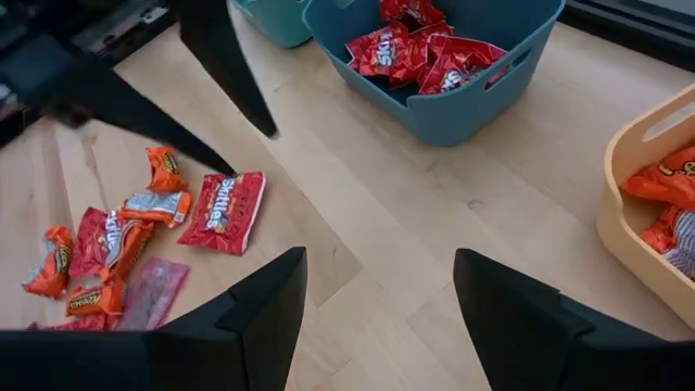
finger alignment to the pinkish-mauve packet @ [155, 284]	Left 8 in, down 5 in
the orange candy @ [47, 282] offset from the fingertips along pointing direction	8 in
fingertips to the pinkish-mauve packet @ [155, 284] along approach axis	7 in
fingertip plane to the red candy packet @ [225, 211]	8 in
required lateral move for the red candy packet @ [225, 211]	Left
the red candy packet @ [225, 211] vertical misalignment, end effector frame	Down 3 in
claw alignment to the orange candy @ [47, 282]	Left 12 in, down 6 in
